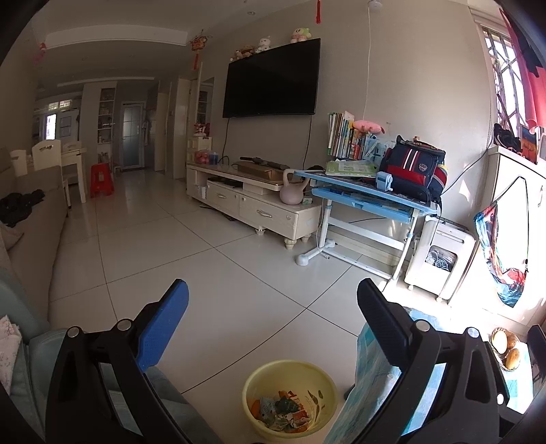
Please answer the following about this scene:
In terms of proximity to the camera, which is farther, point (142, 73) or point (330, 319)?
point (142, 73)

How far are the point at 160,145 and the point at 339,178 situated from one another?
412.8cm

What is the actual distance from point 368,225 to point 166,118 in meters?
4.144

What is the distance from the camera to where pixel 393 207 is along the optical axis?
0.914 metres

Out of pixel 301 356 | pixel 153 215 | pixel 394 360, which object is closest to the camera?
pixel 394 360

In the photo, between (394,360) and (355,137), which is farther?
(355,137)

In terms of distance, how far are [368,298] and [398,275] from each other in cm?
139.5

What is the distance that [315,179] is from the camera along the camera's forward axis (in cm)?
106.1

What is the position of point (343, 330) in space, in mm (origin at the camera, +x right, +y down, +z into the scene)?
(326, 494, 824)

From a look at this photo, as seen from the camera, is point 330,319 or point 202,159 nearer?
point 330,319

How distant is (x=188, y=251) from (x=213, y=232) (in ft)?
1.127

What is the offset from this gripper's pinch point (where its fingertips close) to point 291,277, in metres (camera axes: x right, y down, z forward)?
(0.115, 0.290, 1.060)

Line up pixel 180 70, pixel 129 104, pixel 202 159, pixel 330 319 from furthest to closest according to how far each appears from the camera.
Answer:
1. pixel 129 104
2. pixel 180 70
3. pixel 202 159
4. pixel 330 319

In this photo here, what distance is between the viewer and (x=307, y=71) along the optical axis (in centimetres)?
135.2

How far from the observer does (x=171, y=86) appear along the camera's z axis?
124.52 inches

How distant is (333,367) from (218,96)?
2.880 m

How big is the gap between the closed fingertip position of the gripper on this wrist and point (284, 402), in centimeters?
58.1

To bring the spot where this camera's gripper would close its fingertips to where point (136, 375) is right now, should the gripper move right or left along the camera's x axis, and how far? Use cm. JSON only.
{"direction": "left", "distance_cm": 4.6}

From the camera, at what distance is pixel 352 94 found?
123.8 centimetres

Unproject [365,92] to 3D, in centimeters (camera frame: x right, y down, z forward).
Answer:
(66.1, -91.0, 116.6)

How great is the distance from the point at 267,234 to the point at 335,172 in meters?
0.803

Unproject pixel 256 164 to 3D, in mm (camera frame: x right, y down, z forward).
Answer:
(-134, -487, 1745)

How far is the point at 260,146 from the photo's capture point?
1975 millimetres

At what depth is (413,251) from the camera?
1081 millimetres

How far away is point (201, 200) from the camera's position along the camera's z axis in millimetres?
2212

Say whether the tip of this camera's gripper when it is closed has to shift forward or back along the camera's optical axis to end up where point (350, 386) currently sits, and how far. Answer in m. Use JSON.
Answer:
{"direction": "forward", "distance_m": 0.420}

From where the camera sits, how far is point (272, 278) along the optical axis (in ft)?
3.832
